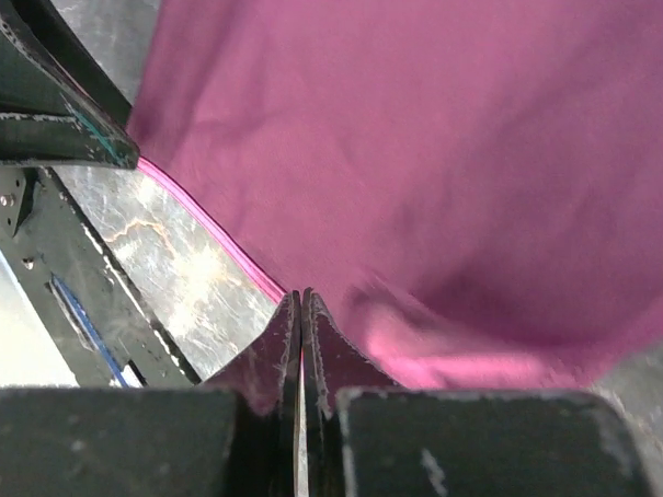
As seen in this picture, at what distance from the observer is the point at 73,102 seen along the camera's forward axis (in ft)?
0.672

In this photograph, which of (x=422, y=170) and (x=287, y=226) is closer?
(x=422, y=170)

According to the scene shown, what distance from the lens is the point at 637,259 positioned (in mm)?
142

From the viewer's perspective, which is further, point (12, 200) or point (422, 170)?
point (12, 200)

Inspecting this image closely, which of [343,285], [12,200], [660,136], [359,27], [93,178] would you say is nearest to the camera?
[660,136]

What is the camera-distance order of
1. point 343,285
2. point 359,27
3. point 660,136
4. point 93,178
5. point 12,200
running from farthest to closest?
point 12,200
point 93,178
point 343,285
point 359,27
point 660,136

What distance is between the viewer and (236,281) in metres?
0.242

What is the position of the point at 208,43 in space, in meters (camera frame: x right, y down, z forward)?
(-0.059, -0.099, 0.225)

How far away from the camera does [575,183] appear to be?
0.148 metres

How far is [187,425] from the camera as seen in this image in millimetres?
32

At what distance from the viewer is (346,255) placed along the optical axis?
0.198 metres

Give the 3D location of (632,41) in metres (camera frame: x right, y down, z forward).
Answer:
(0.083, -0.057, 0.134)

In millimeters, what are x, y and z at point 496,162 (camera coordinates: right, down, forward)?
(54, -28, 159)

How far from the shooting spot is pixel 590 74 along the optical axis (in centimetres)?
14.1

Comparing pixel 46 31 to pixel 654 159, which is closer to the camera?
pixel 654 159

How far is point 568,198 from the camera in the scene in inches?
5.87

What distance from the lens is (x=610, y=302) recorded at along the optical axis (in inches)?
5.81

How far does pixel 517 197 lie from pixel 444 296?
4.3cm

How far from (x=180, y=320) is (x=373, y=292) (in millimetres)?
136

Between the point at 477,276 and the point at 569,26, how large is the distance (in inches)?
3.21

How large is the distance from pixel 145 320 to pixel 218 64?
0.541ft

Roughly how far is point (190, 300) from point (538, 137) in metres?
0.196

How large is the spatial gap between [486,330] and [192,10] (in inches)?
7.88
